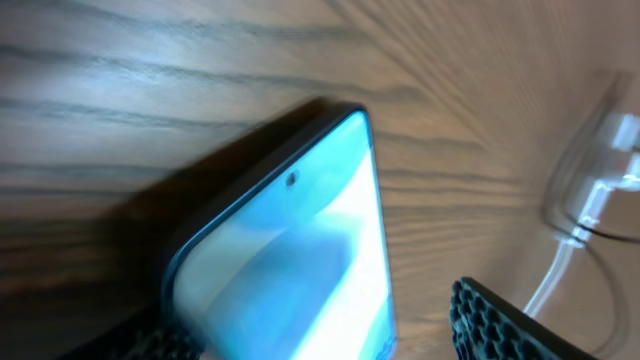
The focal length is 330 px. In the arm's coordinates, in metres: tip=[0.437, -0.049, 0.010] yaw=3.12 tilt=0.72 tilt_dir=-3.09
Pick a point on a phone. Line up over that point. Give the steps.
Phone: pixel (276, 280)
Going straight down, the gripper lands at: (301, 281)
Offset right in the image ≈ -0.009 m
Offset up in the image ≈ 0.006 m
Image right, in the arm's axes = (cos(yaw), sin(yaw)) = (cos(3.12), sin(3.12)) = (-1.000, 0.022)
Image up, in the arm's axes = (-sin(yaw), cos(yaw)) = (-0.022, -1.000)
Move = offset right · image right + offset up · image up = -0.009 · (-1.000, 0.022) + 0.006 · (-0.022, -1.000) = (0.009, -0.006) m
Goal = tip + move = (0.437, -0.049) + (0.009, -0.006) = (0.446, -0.055) m
Length of the move = √(0.009² + (-0.006)²) = 0.011 m
Already lined up (within 0.02 m)? 0.011 < 0.02, so yes
